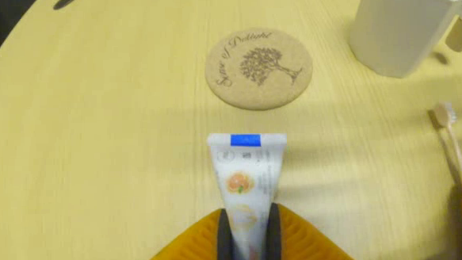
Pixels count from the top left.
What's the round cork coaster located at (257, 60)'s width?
96 millimetres

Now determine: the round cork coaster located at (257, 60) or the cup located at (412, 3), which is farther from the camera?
The round cork coaster

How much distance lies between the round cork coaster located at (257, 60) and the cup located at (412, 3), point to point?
146 millimetres

